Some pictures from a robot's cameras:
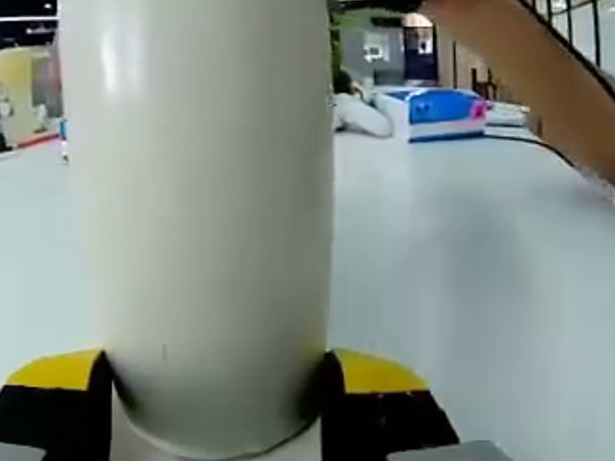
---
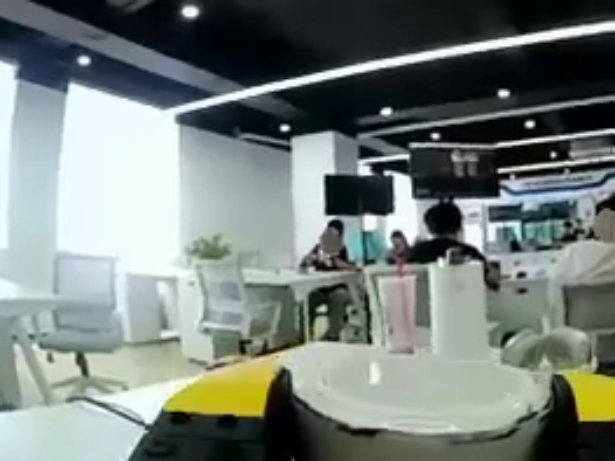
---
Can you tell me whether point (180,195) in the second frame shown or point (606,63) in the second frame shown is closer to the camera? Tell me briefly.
Point (606,63) in the second frame shown, I think.
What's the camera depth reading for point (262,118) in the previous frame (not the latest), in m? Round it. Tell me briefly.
Looks like 0.07 m.
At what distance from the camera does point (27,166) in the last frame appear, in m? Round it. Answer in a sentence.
The camera is 4.05 m from point (27,166) in the last frame.
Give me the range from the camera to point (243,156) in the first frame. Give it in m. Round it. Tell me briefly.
Roughly 0.07 m.
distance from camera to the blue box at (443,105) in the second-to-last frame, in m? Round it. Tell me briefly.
Depth: 0.50 m.
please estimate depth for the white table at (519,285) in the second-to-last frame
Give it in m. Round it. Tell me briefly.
Maybe 0.18 m.
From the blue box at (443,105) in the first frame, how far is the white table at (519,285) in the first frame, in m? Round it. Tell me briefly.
approx 0.38 m
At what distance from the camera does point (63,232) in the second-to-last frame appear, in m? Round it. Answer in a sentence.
Point (63,232) in the second-to-last frame sits about 0.24 m away.
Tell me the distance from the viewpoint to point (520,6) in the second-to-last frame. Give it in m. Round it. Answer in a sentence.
It's 0.22 m away.
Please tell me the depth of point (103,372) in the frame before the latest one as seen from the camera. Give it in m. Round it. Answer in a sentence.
That's 0.09 m.
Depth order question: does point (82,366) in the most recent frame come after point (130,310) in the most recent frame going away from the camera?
No.
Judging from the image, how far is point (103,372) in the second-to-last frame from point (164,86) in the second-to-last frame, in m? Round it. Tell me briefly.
~0.07 m
